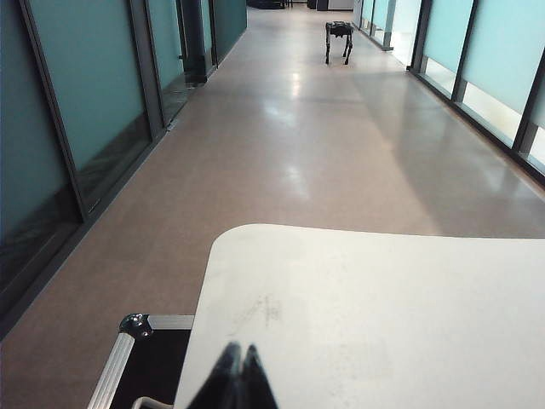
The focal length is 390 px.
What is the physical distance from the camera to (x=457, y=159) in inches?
98.43

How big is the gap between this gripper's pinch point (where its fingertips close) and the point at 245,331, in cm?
20.7

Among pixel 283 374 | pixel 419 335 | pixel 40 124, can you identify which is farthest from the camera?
pixel 40 124

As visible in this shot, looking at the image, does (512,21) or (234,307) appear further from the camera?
(512,21)

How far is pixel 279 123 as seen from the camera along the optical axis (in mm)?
3120

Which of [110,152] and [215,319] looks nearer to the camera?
[215,319]

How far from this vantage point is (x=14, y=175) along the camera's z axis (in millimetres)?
1354

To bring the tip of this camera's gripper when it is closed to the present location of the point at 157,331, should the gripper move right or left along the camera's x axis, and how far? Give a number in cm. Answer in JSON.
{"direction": "left", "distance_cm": 18.4}

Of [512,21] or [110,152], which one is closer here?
[110,152]

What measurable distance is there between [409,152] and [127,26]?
6.313 feet

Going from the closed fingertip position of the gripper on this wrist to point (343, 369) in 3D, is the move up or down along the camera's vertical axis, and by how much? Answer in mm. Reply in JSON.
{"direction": "down", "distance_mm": 74}

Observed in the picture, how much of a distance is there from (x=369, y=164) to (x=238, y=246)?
216.3 cm

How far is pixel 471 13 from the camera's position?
329.0 centimetres

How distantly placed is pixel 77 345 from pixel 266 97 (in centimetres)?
296.0

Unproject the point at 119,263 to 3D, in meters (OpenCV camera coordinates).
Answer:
(-0.652, 0.237, 1.581)

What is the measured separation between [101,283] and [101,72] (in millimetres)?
1135

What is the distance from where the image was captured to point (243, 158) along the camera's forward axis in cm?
251.0

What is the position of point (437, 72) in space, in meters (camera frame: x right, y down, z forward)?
(1.670, -1.416, 4.119)

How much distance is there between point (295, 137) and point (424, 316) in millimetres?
2595

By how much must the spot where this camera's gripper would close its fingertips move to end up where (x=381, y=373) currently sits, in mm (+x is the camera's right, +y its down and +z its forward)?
(78, 76, 169)

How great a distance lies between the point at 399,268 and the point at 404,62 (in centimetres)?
542.6

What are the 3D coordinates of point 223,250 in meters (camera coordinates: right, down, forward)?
(-0.056, 0.044, 0.383)

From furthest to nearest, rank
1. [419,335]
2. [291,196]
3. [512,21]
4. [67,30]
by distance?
[512,21] > [291,196] > [67,30] > [419,335]

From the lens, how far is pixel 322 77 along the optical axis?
4.47 m

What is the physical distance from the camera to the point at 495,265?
366mm

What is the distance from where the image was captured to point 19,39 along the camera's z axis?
1352 mm

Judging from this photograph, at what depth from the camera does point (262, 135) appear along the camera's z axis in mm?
2887
